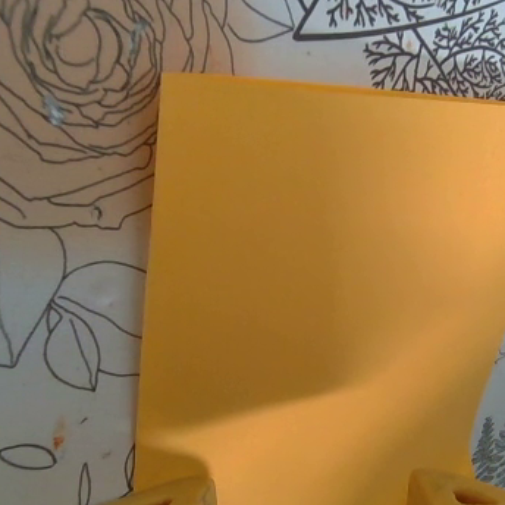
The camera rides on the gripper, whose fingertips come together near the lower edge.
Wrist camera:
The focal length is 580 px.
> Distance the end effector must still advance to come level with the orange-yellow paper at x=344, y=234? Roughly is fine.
about 15 mm
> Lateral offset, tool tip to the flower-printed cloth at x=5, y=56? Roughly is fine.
29 mm left
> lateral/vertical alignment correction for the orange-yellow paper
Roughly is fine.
5 mm right and 40 mm up
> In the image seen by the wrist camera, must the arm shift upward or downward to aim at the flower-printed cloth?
up
